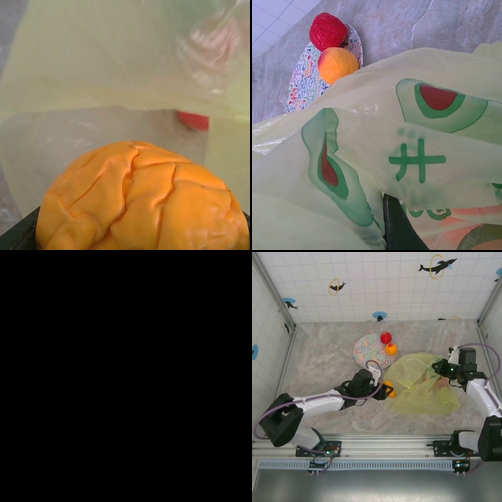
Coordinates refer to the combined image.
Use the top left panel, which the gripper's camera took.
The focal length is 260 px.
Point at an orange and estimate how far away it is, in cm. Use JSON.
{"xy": [143, 213], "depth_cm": 6.9}
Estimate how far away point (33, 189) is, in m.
0.173
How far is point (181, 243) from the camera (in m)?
0.066
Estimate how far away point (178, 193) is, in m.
0.074
